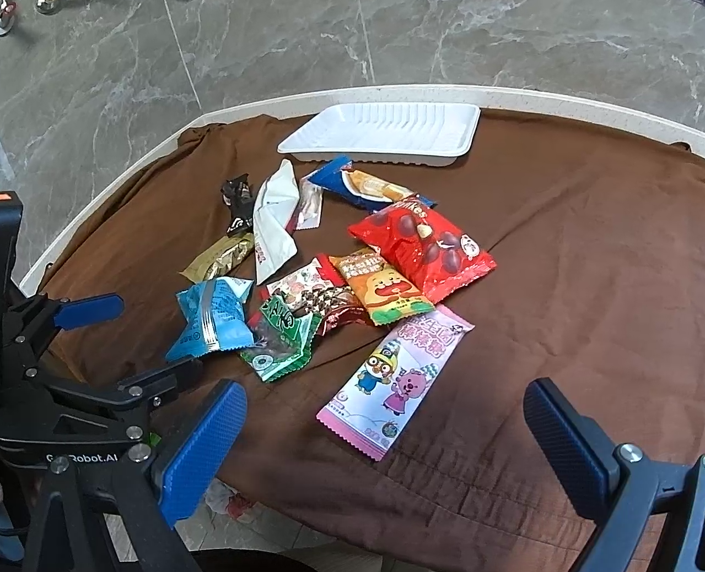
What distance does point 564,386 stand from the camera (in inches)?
7.30

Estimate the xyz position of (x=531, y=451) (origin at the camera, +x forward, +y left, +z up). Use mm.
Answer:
(164, -105, -101)

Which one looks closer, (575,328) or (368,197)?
(575,328)

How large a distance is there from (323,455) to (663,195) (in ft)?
1.553

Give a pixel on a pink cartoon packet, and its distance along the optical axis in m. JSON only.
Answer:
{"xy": [396, 379], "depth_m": 0.212}

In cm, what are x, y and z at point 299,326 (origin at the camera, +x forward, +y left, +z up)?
(23.5, 3.8, -2.8)

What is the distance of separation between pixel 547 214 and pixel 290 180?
0.960ft

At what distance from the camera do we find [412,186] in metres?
0.384

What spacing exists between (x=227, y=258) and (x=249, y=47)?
20.14 inches

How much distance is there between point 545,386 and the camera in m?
0.091

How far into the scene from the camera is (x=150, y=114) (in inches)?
23.00

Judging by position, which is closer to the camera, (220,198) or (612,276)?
(612,276)

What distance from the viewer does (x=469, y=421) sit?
188 mm

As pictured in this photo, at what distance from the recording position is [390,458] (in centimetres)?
18.4

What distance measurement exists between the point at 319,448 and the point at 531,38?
1.905ft

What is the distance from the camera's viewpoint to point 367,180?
34.1 centimetres

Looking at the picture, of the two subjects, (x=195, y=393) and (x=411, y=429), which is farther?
(x=195, y=393)

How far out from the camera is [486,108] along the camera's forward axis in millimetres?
465
